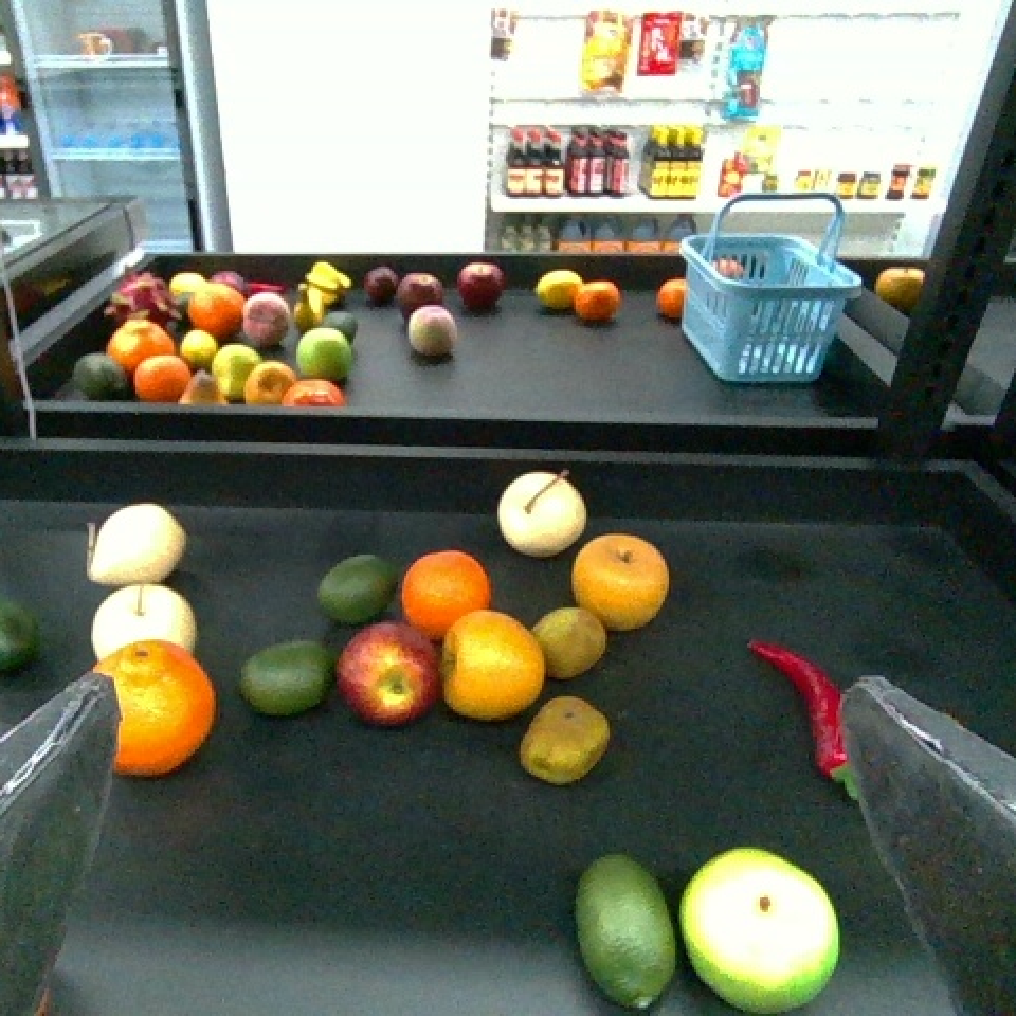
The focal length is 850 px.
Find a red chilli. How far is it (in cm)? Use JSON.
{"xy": [820, 697], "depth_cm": 66.8}
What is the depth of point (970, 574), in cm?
84.4
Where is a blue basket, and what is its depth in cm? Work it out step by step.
Location: (758, 305)
Opposite edges: (688, 288), (860, 288)
Size in the image = 860 - 688 = 172 px
Real size ≈ 27.0 cm
Depth = focal length × real size / size in the image = 850 × 27.0 / 172 = 133.4 cm
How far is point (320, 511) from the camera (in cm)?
95.7
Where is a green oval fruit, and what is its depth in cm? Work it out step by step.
Location: (625, 928)
Opposite edges: (578, 943), (672, 920)
Size in the image = √((672 - 578)² + (943 - 920)²) = 97 px
Real size ≈ 5.7 cm
Depth = focal length × real size / size in the image = 850 × 5.7 / 97 = 49.9 cm
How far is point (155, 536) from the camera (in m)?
0.817
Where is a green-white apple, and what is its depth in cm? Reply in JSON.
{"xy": [758, 928], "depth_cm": 46.9}
